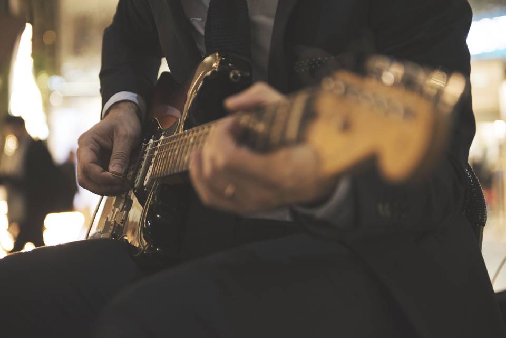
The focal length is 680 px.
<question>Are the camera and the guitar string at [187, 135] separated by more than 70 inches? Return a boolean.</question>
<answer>False</answer>
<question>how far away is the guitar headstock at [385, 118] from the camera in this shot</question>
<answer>26.6 inches.</answer>
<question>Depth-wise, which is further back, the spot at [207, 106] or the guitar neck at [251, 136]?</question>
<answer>The spot at [207, 106].</answer>
